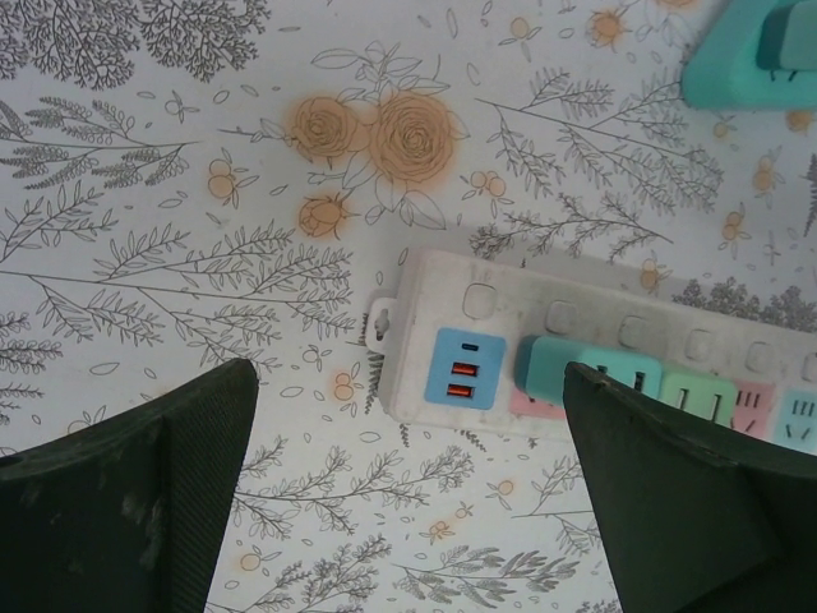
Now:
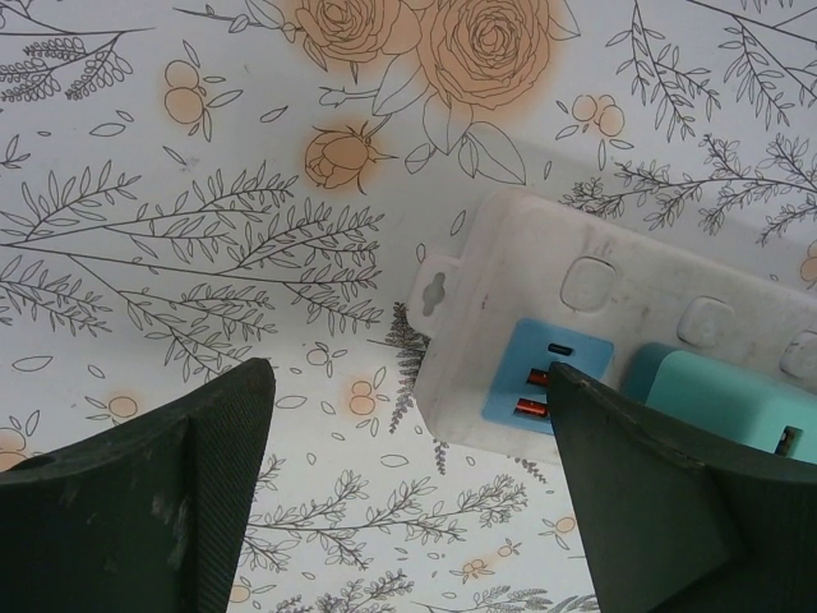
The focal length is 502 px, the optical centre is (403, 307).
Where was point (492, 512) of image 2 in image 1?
[447, 479]
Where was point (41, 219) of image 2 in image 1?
[121, 263]
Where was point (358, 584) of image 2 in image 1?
[347, 548]
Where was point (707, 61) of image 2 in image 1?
[552, 149]
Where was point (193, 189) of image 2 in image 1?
[225, 240]
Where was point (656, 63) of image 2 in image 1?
[520, 151]
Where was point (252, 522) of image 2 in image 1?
[262, 495]
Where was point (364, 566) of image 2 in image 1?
[351, 531]
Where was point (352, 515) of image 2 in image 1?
[340, 485]
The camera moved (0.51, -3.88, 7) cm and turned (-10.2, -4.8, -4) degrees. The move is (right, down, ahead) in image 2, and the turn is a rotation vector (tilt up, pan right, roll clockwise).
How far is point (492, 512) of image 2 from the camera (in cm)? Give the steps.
Same point in image 1: (447, 479)
Lens distortion: small
With the camera's turn undone = (447, 479) rotated by (10.2, 4.8, 4) degrees = (478, 389)
Parallax in y = 389 - 512 = -123 px
Pixels from centre = 389 - 307 = 82 px
Depth = (focal length * move down - pixels from centre * move ahead) / parallax = (502 * (-3.88) - 82 * 7) / (-123) = (-1947.76 - 574) / (-123) = -2521.76 / (-123) = 20.5 cm
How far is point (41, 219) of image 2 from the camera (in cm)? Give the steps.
Same point in image 1: (121, 263)
Lens distortion: small
With the camera's turn undone = (121, 263) rotated by (10.2, 4.8, 4) degrees = (172, 156)
Parallax in x = 172 - 41 = 131 px
Pixels from centre = 172 - 403 = -231 px
Depth = (focal length * move right - pixels from centre * move ahead) / parallax = (502 * 0.51 - (-231) * 7) / 131 = (256.02 - (-1617)) / 131 = 1873.02 / 131 = 14.3 cm
